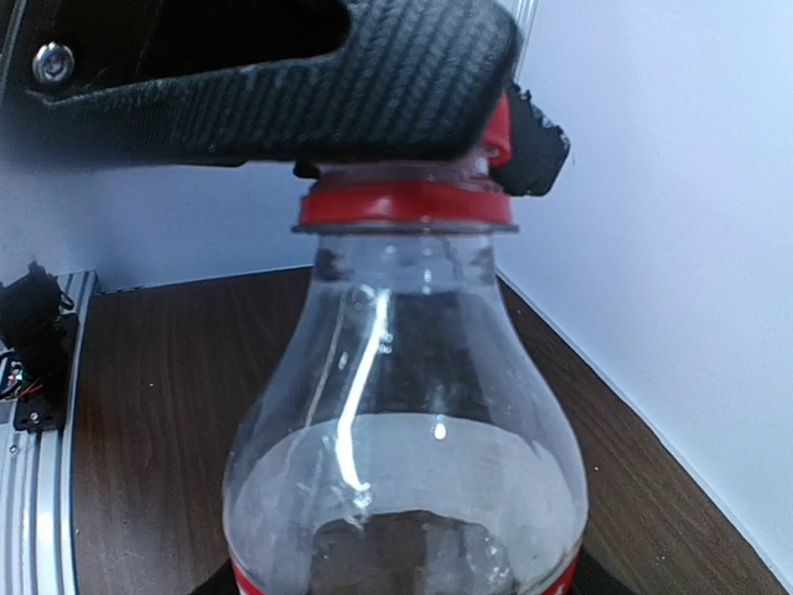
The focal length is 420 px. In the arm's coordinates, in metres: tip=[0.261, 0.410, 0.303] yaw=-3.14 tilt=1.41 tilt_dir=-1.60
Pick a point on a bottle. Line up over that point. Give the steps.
Bottle: at (403, 446)
Where the gripper would land: (409, 520)
Error right in the picture ≈ -0.010 m
Error up in the picture ≈ -0.011 m (measured parallel to the ground, though from here the point appears above the landing spot)
Picture right, in the arm's axes = (cos(yaw), sin(yaw)) = (cos(-3.14), sin(-3.14)) = (-1.000, -0.002)
Picture up, in the arm's axes = (-sin(yaw), cos(yaw)) = (0.002, -1.000)
Move = error right × picture right + error up × picture up = -0.010 × (-1.000, -0.002) + (-0.011) × (0.002, -1.000) = (0.010, 0.011) m
Target = tip + move = (0.261, 0.410) + (0.010, 0.011) = (0.271, 0.421) m
Distance to move = √(0.010² + 0.011²) = 0.015 m
Already lined up (within 0.02 m)? 0.015 < 0.02, so yes
